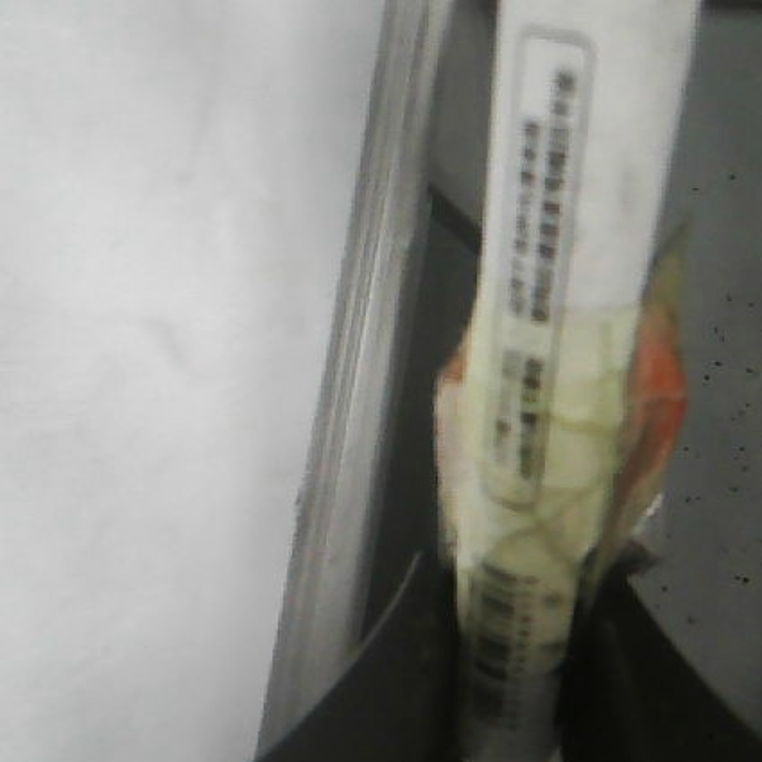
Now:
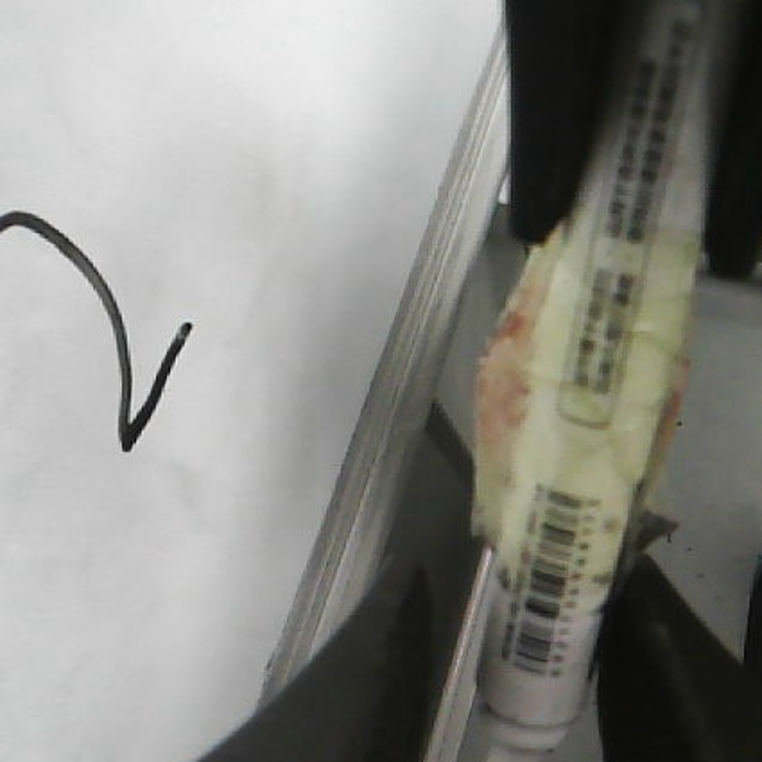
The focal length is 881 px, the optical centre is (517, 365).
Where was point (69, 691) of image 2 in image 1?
[95, 554]
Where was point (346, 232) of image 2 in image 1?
[292, 28]
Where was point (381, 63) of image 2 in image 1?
out of view
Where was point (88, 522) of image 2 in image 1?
[73, 391]
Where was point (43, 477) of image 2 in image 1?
[12, 353]
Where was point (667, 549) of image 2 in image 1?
[728, 308]
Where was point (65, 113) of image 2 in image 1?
out of view
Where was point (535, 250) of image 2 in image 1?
moved
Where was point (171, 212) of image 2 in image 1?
[79, 37]
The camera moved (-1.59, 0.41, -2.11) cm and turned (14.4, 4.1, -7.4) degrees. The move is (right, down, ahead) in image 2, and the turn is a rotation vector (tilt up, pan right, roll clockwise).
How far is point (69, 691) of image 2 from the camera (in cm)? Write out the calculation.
Same point in image 1: (95, 554)
Lens distortion: small
With the camera's turn undone = (95, 554) rotated by (-14.4, -4.1, 7.4) degrees = (-66, 747)
Disparity in x = -66 - 69 = -135 px
Pixels from centre = -66 - 517 = -583 px
Depth = (focal length * move right - pixels from centre * move ahead) / disparity = (881 * (-1.59) - (-583) * (-2.11)) / (-135) = (-1400.79 - 1230.13) / (-135) = -2630.92 / (-135) = 19.5 cm
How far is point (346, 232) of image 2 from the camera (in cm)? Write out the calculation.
Same point in image 1: (292, 28)
Lens distortion: small
With the camera's turn undone = (292, 28) rotated by (-14.4, -4.1, 7.4) degrees = (270, 231)
Disparity in x = 270 - 346 = -76 px
Pixels from centre = 270 - 517 = -247 px
Depth = (focal length * move right - pixels from centre * move ahead) / disparity = (881 * (-1.59) - (-247) * (-2.11)) / (-76) = (-1400.79 - 521.17) / (-76) = -1921.96 / (-76) = 25.3 cm
